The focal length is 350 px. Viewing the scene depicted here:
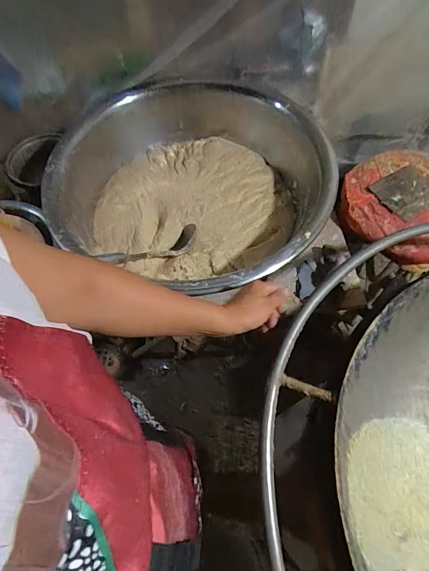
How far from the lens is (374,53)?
80.8 centimetres

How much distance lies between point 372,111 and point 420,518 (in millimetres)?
956

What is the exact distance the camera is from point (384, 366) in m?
0.480

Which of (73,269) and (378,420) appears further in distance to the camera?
(378,420)

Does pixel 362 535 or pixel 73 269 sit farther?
pixel 362 535

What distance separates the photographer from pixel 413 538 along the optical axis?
0.387 metres

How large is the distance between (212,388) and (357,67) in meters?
1.118

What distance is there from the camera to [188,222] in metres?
0.849

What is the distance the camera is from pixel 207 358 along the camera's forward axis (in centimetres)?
139.0

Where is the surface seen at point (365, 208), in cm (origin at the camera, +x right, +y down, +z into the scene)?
(34.9, -17.9, 80.5)

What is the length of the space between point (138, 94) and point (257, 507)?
4.198 feet

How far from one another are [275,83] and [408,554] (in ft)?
3.350

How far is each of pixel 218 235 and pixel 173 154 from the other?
305 mm

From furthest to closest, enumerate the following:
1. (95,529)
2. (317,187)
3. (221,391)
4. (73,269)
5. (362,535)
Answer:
(221,391)
(317,187)
(362,535)
(73,269)
(95,529)

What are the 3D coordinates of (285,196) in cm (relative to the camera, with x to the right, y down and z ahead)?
(17.4, -21.9, 85.8)

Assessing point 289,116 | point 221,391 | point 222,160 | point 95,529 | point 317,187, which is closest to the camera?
point 95,529

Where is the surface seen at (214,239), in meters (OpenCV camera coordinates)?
(0.001, -0.110, 0.821)

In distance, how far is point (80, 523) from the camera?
0.500 feet

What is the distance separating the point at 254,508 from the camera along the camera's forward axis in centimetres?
113.9

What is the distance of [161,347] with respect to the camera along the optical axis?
4.647 feet

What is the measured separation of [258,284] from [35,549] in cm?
42.0

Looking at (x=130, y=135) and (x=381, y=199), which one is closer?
(x=381, y=199)

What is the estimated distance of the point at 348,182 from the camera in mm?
836
